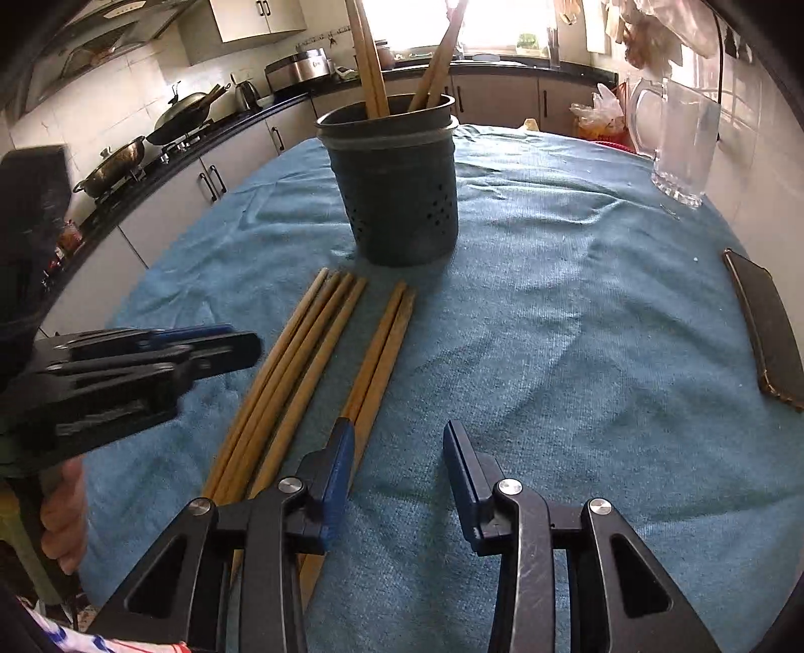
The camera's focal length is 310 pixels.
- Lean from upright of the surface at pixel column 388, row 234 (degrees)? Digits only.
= 0
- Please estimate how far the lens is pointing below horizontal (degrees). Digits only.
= 50
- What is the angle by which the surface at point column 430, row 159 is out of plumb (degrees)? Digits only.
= 5
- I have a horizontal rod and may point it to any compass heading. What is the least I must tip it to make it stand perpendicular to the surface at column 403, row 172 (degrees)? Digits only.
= 4
